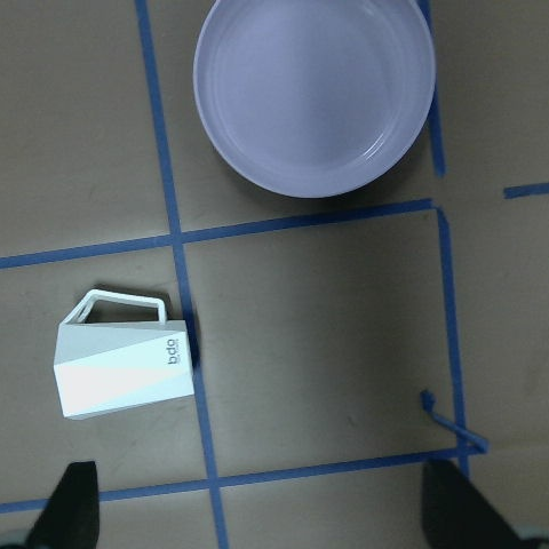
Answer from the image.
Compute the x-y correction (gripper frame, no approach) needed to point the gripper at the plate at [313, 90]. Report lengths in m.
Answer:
right: 0.067; up: 0.185
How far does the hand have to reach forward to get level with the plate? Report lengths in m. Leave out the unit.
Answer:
0.316
